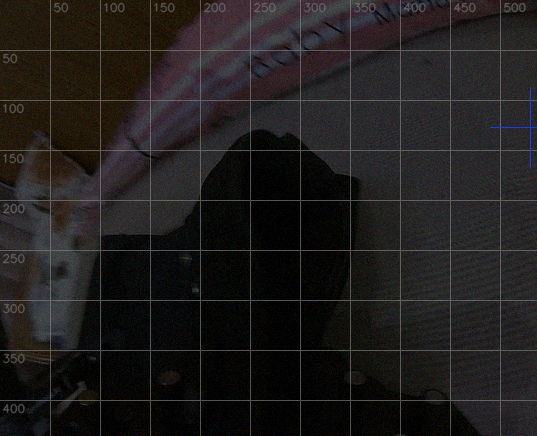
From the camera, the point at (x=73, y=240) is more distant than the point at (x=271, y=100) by 34.3 cm.
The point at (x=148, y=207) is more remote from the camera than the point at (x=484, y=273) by 24.2 cm.
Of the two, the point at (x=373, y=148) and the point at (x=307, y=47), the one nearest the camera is the point at (x=373, y=148).
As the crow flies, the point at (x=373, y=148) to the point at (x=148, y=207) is 28.5 cm.
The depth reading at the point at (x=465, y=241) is 10.7 cm.
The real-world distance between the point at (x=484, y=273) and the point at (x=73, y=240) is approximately 78.7 cm.
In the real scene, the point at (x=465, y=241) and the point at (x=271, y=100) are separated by 20.8 cm, point to point.
